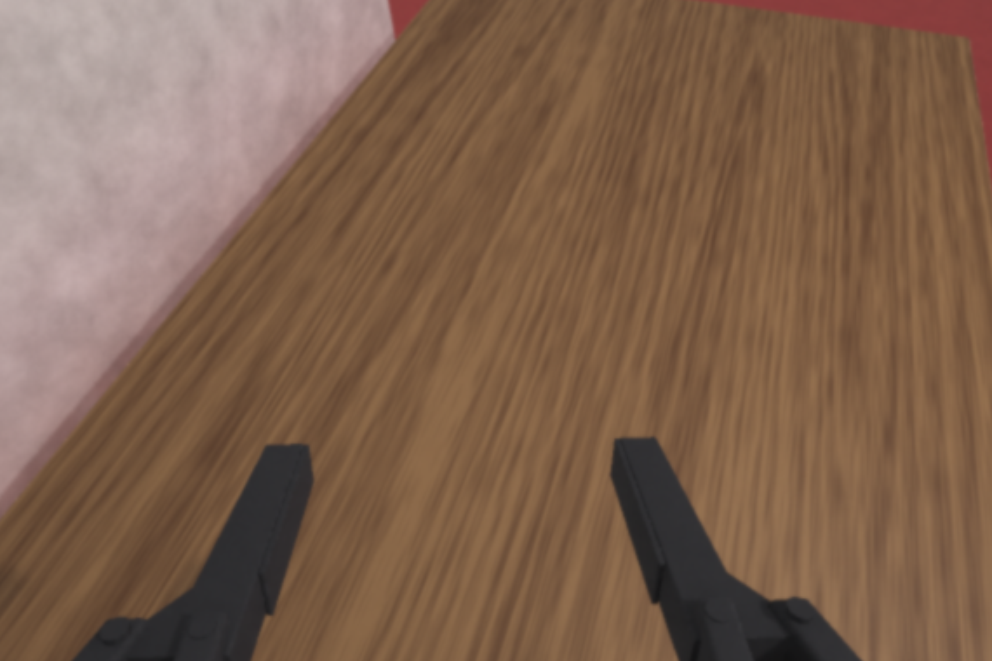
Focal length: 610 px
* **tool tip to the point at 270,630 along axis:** 12.8 centimetres.
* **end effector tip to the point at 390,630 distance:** 26.9 centimetres.
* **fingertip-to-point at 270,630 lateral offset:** Left by 11.9 centimetres.
